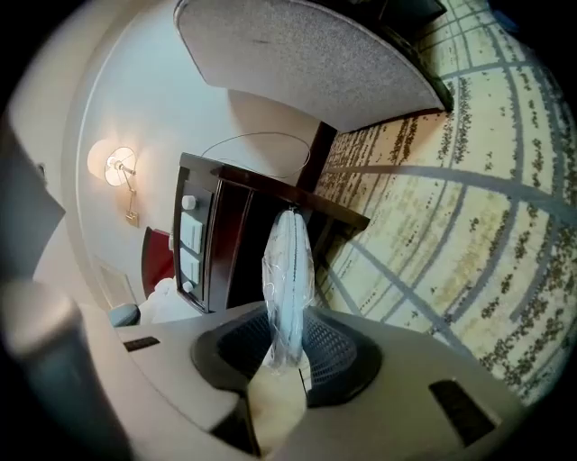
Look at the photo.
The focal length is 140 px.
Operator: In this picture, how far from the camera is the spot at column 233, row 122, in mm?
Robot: 589 mm.
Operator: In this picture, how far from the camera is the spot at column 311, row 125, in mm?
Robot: 652 mm.
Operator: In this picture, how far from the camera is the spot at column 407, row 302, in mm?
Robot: 184 mm.
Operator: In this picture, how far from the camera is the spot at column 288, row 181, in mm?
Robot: 768 mm.
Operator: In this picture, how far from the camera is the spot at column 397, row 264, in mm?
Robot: 229 mm.
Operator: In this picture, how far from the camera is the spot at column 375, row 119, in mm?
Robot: 320 mm.
